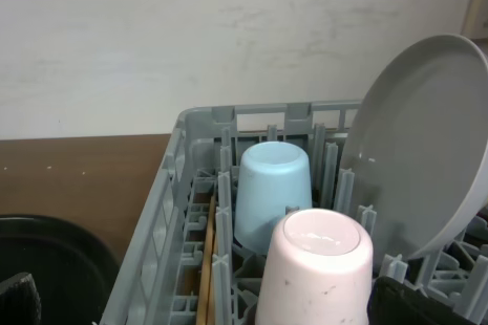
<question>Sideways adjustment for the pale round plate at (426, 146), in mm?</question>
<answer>right by 174</answer>
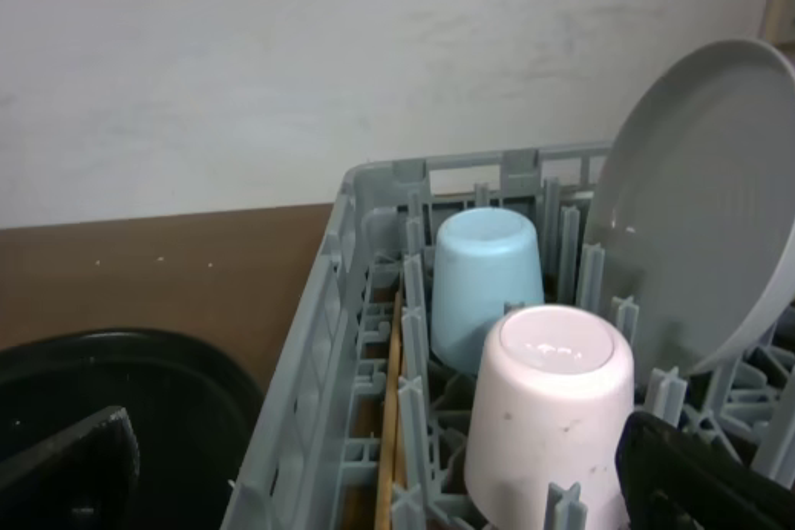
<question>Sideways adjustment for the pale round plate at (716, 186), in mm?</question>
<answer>right by 177</answer>
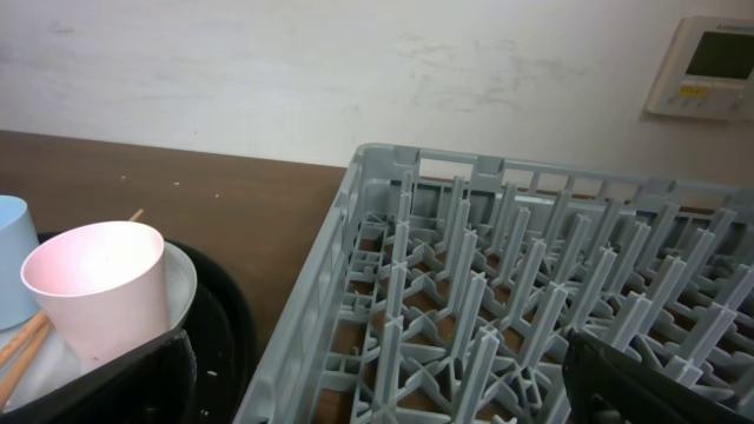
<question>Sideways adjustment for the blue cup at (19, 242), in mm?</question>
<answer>left by 260</answer>
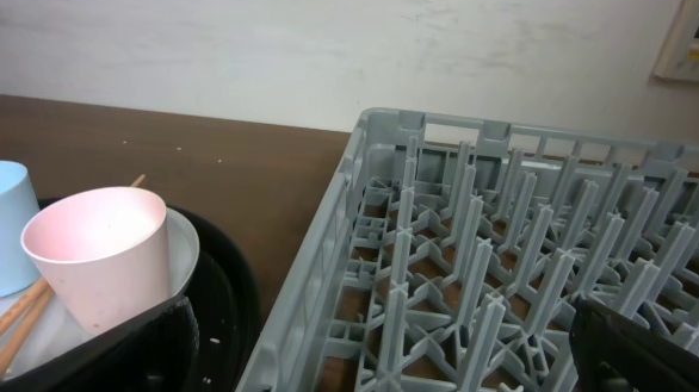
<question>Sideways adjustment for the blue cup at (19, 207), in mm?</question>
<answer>left by 260</answer>
